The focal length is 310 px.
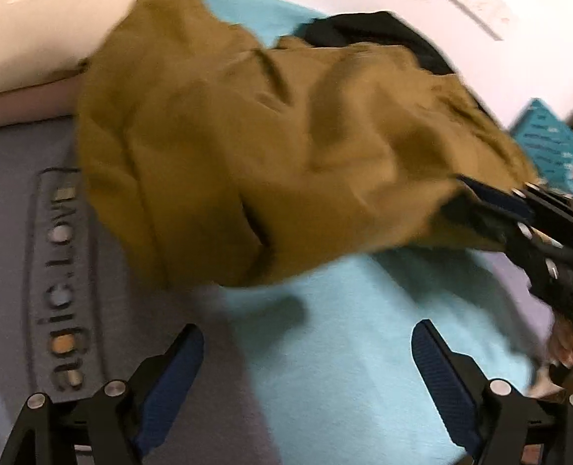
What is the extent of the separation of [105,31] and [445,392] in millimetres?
243

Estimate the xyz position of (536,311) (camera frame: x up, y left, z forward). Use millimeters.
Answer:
(-80, -254, 228)

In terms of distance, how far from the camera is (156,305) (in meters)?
0.129

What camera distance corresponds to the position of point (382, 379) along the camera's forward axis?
14.6 cm

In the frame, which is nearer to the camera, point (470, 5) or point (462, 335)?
point (462, 335)

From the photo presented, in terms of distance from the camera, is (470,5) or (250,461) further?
(470,5)

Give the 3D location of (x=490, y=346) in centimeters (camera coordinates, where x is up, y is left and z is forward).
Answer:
(-8.6, -15.3, 18.1)

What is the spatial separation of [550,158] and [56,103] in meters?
1.027

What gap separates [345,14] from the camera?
369 mm

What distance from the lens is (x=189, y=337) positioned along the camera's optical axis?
0.323ft

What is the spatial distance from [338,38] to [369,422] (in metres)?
0.416

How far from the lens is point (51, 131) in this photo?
0.144 m

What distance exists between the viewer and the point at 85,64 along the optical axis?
13.7 centimetres

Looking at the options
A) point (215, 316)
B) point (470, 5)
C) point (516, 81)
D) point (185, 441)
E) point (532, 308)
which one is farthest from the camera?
point (516, 81)

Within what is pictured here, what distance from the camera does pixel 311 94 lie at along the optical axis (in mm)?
193

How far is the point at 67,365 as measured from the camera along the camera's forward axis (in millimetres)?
95

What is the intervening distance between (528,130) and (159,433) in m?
1.022

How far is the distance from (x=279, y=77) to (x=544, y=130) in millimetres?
887

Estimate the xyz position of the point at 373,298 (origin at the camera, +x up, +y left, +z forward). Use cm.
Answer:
(-3.9, -5.2, 17.3)

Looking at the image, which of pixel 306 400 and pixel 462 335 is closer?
pixel 306 400

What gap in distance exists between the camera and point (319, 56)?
24.6 centimetres

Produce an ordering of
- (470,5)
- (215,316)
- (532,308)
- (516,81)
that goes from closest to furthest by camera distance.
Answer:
(215,316) → (532,308) → (470,5) → (516,81)

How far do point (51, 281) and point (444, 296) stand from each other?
0.777 feet
